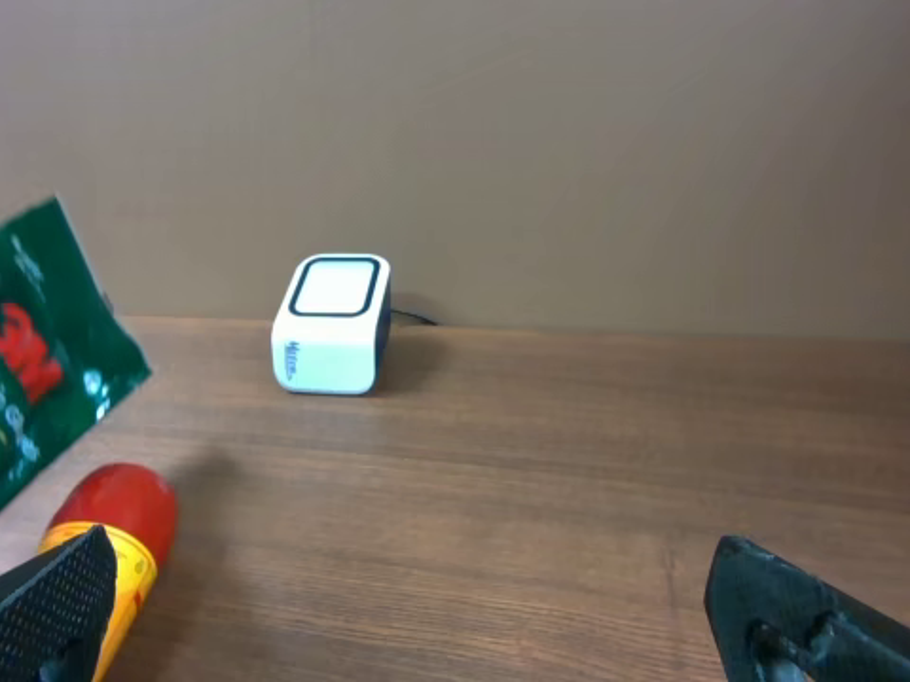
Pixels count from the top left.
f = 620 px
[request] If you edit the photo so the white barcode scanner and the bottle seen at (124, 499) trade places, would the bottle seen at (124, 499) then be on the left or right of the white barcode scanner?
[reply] right
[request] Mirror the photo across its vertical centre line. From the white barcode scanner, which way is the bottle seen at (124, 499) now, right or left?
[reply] right
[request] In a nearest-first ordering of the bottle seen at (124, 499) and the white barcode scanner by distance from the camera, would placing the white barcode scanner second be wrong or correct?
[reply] correct
